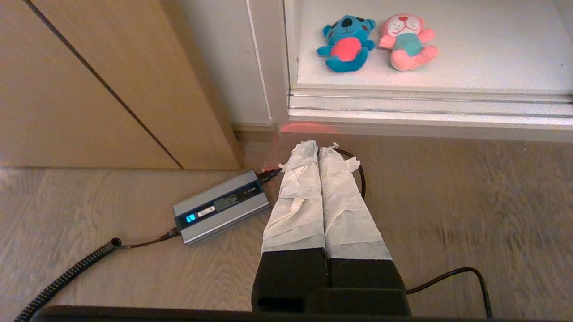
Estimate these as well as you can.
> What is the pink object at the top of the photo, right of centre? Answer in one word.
Toy
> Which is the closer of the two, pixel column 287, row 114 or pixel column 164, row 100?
pixel column 164, row 100
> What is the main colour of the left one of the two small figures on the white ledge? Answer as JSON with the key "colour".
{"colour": "blue"}
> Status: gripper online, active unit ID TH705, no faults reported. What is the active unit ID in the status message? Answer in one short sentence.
The active unit ID is TH705.
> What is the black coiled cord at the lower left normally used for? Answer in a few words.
Carrying electrical power or signals
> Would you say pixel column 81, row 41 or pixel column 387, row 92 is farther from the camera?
pixel column 387, row 92
